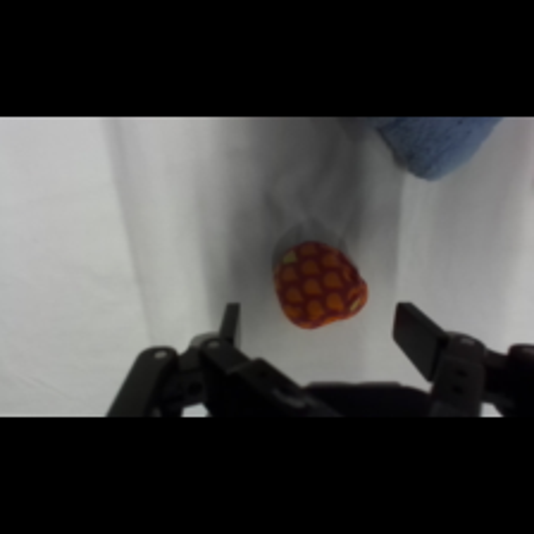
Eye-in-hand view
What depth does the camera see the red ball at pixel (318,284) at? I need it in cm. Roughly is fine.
20cm
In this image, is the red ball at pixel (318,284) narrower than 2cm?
no
